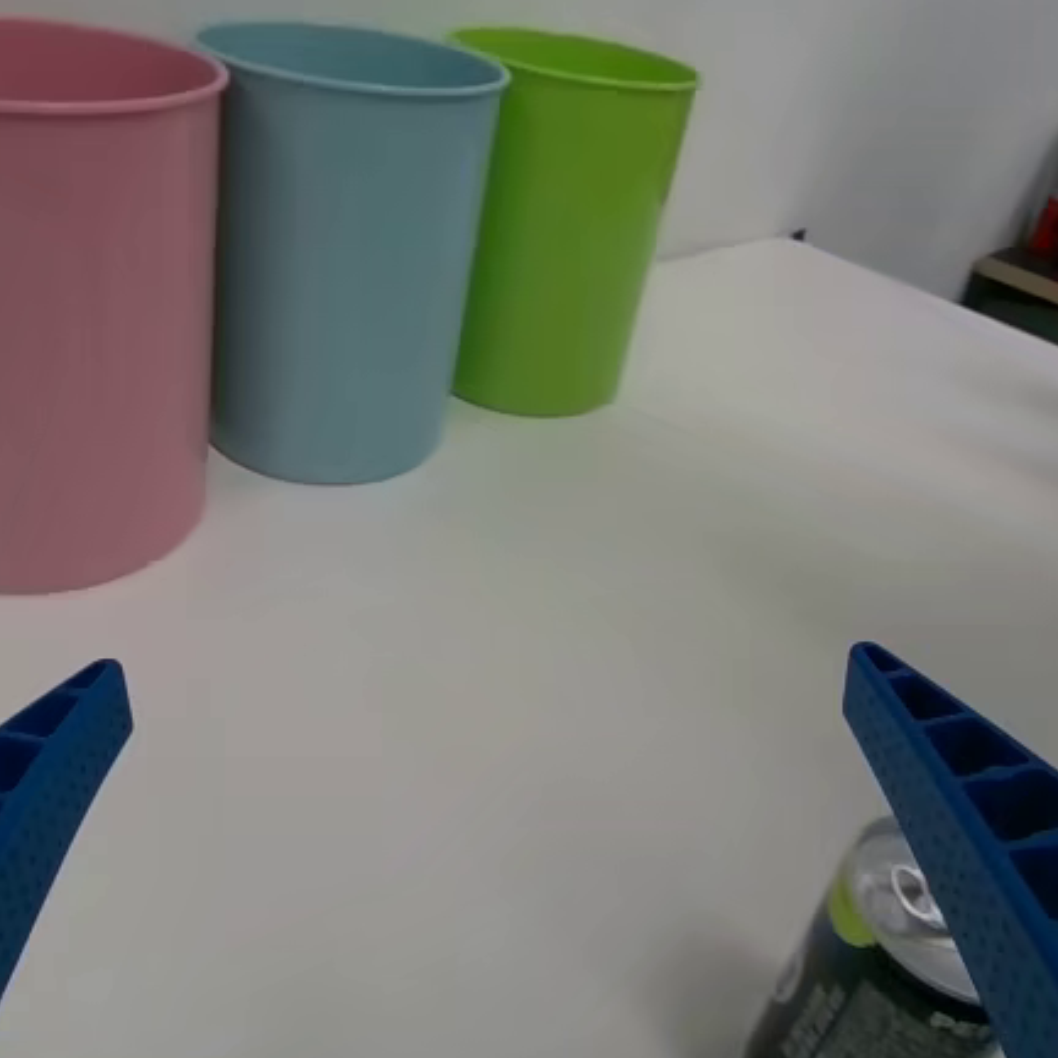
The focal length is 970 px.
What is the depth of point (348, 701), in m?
0.41
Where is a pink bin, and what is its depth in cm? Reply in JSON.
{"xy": [45, 297], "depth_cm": 37.0}
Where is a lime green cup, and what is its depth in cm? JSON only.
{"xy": [562, 211], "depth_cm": 57.6}
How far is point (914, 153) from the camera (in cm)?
123.7
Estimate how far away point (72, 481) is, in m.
0.42
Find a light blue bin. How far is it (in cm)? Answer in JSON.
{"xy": [353, 243], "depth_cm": 47.4}
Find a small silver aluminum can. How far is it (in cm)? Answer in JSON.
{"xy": [863, 1027], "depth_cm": 24.4}
